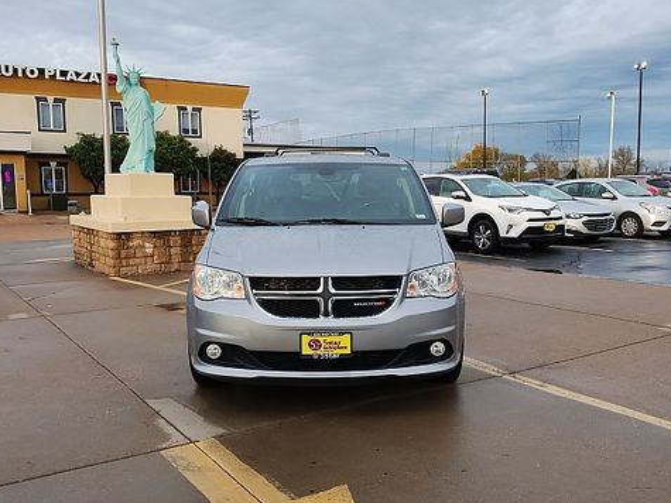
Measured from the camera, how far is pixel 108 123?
1305 centimetres

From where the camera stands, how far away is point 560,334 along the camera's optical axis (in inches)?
266

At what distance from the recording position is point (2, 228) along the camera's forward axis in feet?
83.4

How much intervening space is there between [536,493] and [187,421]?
2222 mm

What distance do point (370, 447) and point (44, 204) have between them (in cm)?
3688

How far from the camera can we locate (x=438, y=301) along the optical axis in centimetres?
431

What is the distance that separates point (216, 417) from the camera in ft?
14.7

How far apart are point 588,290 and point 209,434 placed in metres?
6.71

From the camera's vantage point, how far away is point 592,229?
52.3 ft

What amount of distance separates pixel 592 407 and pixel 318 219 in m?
2.36

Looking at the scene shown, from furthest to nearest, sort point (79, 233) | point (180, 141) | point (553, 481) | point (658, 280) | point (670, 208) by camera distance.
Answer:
point (180, 141)
point (670, 208)
point (79, 233)
point (658, 280)
point (553, 481)

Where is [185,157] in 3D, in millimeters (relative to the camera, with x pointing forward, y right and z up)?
(38391, -8288, 5193)

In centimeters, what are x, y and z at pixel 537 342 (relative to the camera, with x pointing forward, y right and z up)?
(642, 190, -86)

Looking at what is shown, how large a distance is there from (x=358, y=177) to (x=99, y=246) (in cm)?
730

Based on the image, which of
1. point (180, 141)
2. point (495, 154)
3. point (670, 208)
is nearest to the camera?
point (670, 208)

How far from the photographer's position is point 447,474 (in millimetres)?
3615

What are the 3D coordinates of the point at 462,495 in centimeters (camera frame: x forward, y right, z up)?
(338, 63, -121)

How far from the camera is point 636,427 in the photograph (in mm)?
4237

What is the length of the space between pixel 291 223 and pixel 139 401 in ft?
5.47

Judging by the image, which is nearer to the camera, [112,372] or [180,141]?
[112,372]

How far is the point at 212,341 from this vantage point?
4.27 meters

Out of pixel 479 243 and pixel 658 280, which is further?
pixel 479 243

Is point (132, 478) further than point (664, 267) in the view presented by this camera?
No
